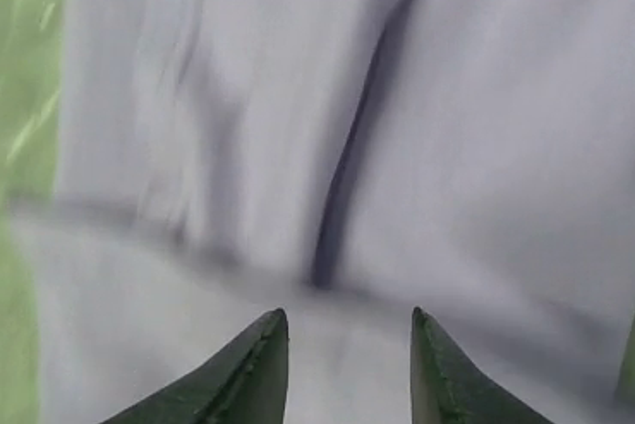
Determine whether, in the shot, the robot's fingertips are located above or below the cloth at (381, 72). below
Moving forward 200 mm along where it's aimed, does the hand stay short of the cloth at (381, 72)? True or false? false
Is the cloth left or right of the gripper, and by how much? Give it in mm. right by 8 mm
